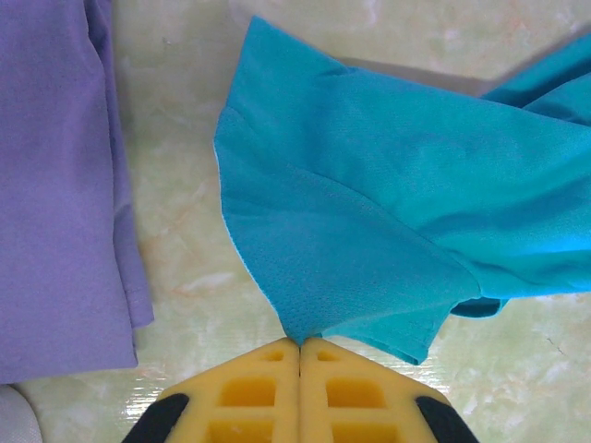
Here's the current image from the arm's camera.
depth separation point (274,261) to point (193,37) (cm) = 7.0
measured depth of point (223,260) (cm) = 21.5
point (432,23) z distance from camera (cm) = 23.3
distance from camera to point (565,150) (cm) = 20.7
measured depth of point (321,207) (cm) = 18.0
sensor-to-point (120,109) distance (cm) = 20.1
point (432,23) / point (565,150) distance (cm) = 11.3
